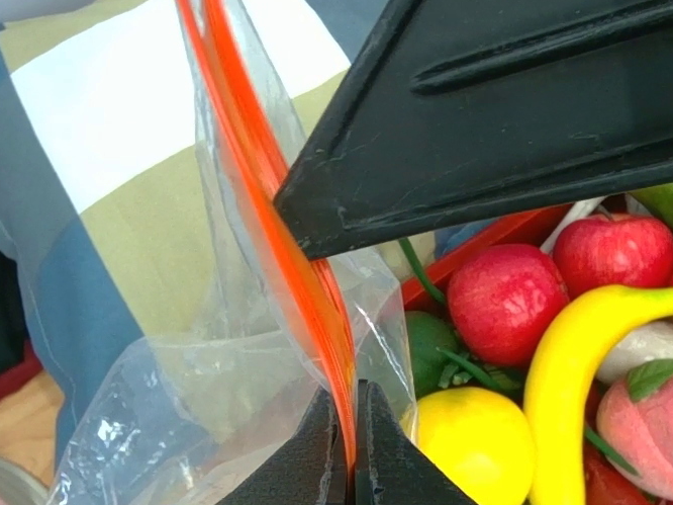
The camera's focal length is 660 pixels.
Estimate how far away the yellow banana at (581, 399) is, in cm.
37.3
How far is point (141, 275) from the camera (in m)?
0.39
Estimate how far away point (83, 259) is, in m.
0.40
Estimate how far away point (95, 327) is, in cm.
39.1
